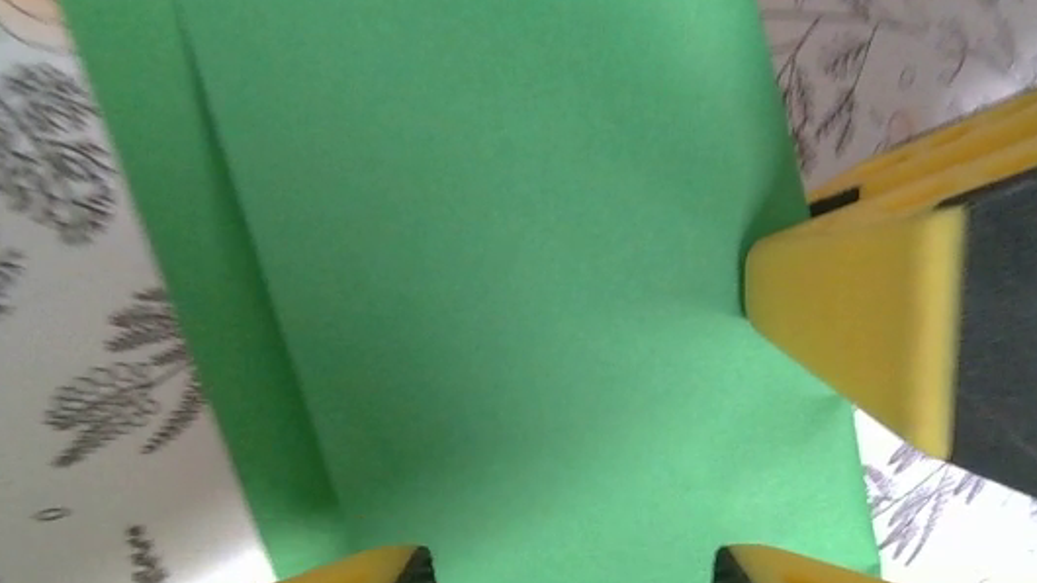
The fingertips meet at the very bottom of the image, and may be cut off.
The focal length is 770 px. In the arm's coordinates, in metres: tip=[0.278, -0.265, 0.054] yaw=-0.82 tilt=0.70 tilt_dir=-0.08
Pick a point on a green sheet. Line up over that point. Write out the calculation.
Green sheet: pixel (486, 75)
Where the gripper would land: (467, 517)
Offset right in the picture ≈ 0.002 m
Offset up in the picture ≈ 0.069 m
Picture right, in the arm's axes = (cos(yaw), sin(yaw)) = (cos(-0.82), sin(-0.82)) = (0.682, -0.731)
Picture up, in the arm's axes = (-sin(yaw), cos(yaw)) = (0.731, 0.682)
Move = offset right * picture right + offset up * picture up = 0.002 * (0.682, -0.731) + 0.069 * (0.731, 0.682) = (0.052, 0.046) m
New position = tip + move = (0.278, -0.265) + (0.052, 0.046) = (0.330, -0.219) m
Length of the move = sqrt(0.052^2 + 0.046^2) = 0.069 m
Lined up before moving (within 0.02 m)? 0.069 >= 0.02, so no
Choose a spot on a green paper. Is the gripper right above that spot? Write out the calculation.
Green paper: pixel (137, 63)
Where the gripper would land: (467, 517)
Offset right in the picture ≈ -0.045 m
Offset up in the picture ≈ 0.068 m
Picture right, in the arm's axes = (cos(yaw), sin(yaw)) = (cos(-0.82), sin(-0.82)) = (0.682, -0.731)
Picture up, in the arm's axes = (-sin(yaw), cos(yaw)) = (0.731, 0.682)
Move = offset right * picture right + offset up * picture up = -0.045 * (0.682, -0.731) + 0.068 * (0.731, 0.682) = (0.019, 0.079) m
New position = tip + move = (0.278, -0.265) + (0.019, 0.079) = (0.297, -0.186) m
Length of the move = sqrt(0.019^2 + 0.079^2) = 0.081 m
Lined up (within 0.02 m)? 0.081 >= 0.02, so no
